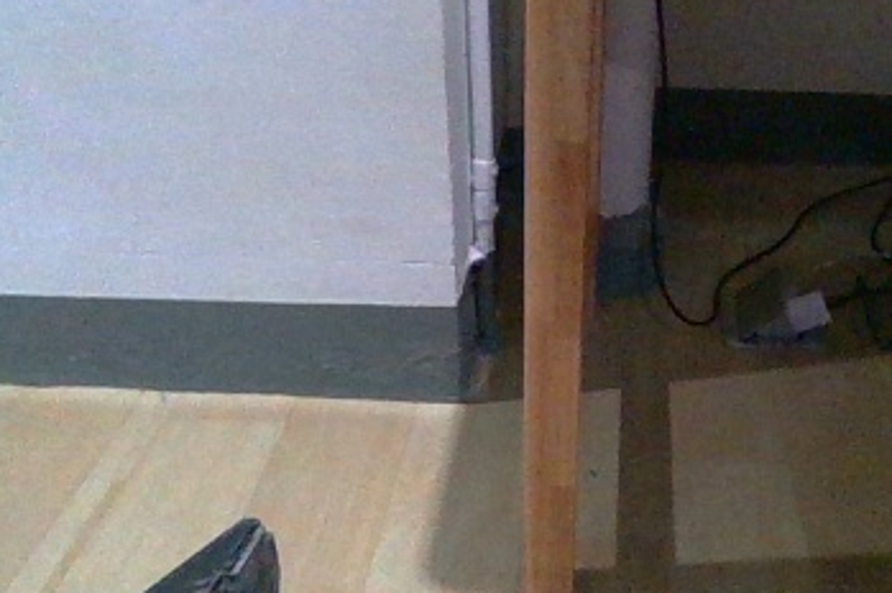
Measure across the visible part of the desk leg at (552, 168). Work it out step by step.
Actual size ≈ 4.4 cm
Opposite edges: (525, 168), (596, 168)
Size in pixels = 596 - 525 = 71 px
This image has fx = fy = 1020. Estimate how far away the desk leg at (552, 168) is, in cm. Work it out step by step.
Depth = focal length · actual size / size in pixels = 1020 · 4.4 / 71 = 63.2 cm
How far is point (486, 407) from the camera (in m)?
1.019
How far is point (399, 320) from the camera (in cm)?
102.6
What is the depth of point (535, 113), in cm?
58.3
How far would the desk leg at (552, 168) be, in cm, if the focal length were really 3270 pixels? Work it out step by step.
Depth = focal length · actual size / size in pixels = 3270 · 4.4 / 71 = 202.6 cm
